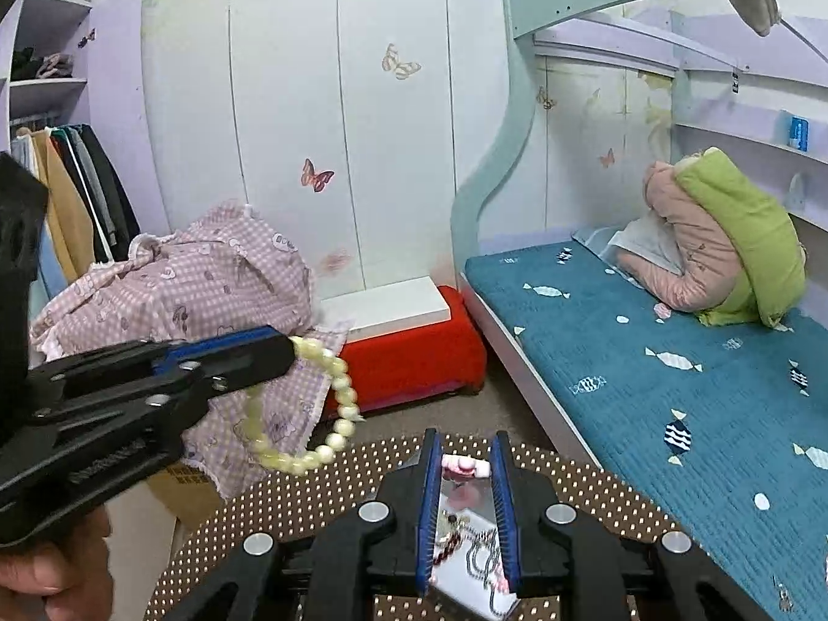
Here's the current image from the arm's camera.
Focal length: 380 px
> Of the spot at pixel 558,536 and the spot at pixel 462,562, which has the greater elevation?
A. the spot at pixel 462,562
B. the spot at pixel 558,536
B
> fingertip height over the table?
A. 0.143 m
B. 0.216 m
B
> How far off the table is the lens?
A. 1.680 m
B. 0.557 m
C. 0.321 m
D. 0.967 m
C
